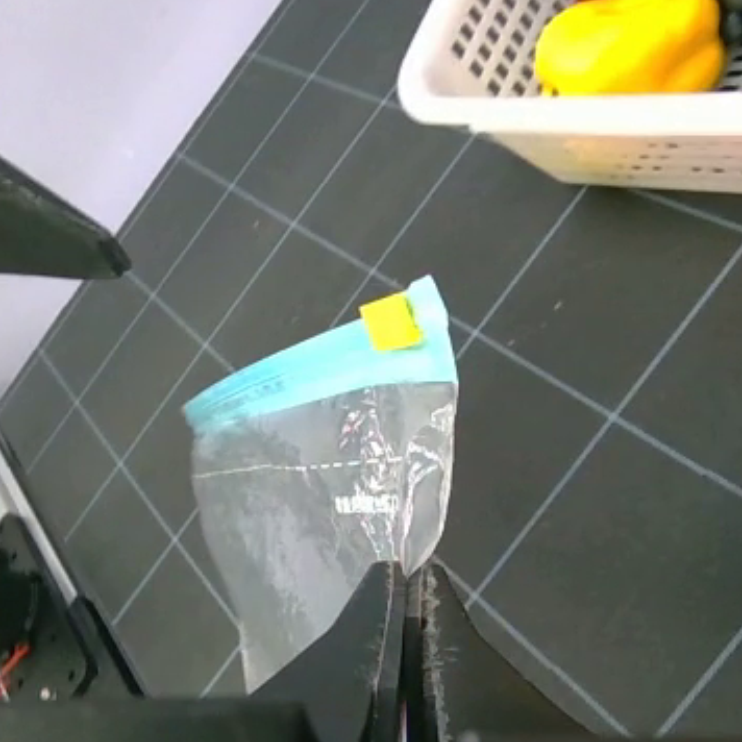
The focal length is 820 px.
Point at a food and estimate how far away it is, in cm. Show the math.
Pixel: (649, 40)
Endpoints: (537, 41), (717, 37)
Span in the image = sqrt((717 - 537)**2 + (41 - 37)**2) = 180 px
Physical span ~ 8.4 cm
Depth = focal length * physical span / span in the image = 820 * 8.4 / 180 = 38.3 cm
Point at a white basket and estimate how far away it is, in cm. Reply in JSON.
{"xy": [486, 34], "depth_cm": 41.5}
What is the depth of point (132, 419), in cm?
61.3
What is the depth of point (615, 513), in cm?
36.9
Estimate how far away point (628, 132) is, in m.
0.31
